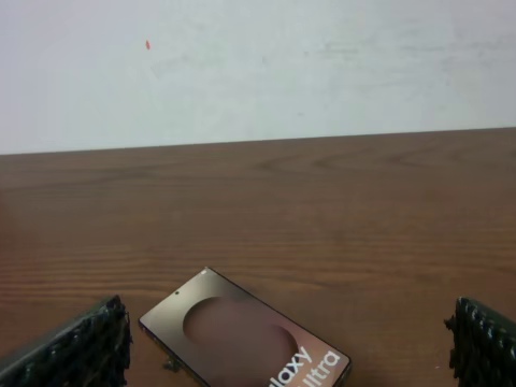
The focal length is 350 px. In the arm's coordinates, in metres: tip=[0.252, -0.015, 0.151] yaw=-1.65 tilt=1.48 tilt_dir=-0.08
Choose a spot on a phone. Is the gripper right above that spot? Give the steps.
Phone: at (240, 345)
Where the gripper would land: below the picture
Gap right in the picture ≈ -0.050 m
Gap up in the picture ≈ 0.104 m
Picture right, in the arm's axes = (cos(yaw), sin(yaw)) = (cos(-1.65), sin(-1.65)) = (-0.079, -0.997)
Picture up, in the arm's axes = (-sin(yaw), cos(yaw)) = (0.997, -0.079)
Move = gap right × picture right + gap up × picture up = -0.050 × (-0.079, -0.997) + 0.104 × (0.997, -0.079) = (0.108, 0.042) m
Target = tip + move = (0.252, -0.015) + (0.108, 0.042) = (0.360, 0.027) m
Length of the move = √(0.108² + 0.042²) = 0.116 m
Lined up (within 0.02 m)? 0.116 ≥ 0.02, so no
